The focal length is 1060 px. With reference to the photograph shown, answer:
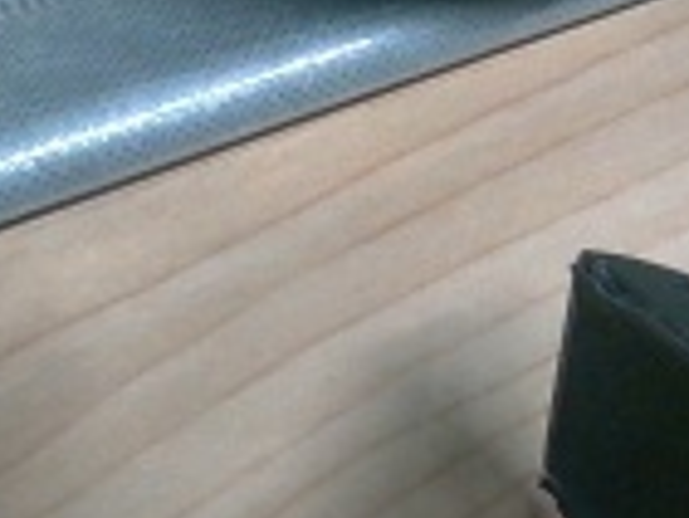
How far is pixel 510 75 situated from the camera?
0.469 ft

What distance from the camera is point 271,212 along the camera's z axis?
0.407ft

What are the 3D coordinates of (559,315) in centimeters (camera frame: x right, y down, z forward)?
(2.4, 0.6, 12.5)

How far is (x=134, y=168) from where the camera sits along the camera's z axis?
4.71 inches

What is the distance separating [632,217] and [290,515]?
0.06 m

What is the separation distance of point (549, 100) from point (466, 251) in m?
0.03

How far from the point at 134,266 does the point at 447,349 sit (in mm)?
36

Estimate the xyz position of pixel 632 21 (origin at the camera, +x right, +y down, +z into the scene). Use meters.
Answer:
(0.038, -0.032, 0.153)

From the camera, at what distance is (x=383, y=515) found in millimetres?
108

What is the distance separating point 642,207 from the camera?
0.14m

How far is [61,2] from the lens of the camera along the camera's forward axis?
12.7cm

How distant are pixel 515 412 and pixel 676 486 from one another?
0.04 metres

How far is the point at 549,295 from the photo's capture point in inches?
4.98

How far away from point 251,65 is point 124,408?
44mm

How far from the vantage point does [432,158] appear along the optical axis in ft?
0.44

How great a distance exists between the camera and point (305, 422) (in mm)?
111

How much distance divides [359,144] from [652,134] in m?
0.04

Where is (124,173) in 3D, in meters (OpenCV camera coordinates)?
(-0.025, -0.010, 0.119)
